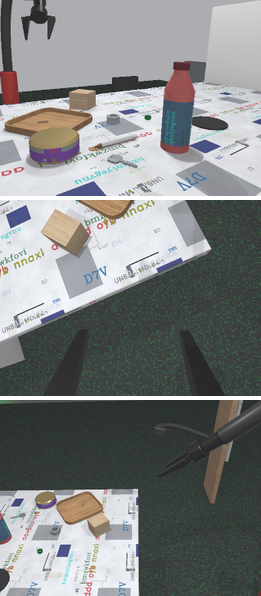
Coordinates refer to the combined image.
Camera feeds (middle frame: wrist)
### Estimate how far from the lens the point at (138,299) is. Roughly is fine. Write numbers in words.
forty-six inches

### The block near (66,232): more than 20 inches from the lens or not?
no

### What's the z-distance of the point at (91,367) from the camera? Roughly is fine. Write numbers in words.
forty-five inches

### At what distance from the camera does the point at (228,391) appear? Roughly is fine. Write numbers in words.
forty-one inches

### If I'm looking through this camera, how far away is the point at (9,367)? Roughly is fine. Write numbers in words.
forty-eight inches

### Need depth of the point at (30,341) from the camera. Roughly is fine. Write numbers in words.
forty-eight inches

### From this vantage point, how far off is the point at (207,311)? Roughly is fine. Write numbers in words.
forty-four inches

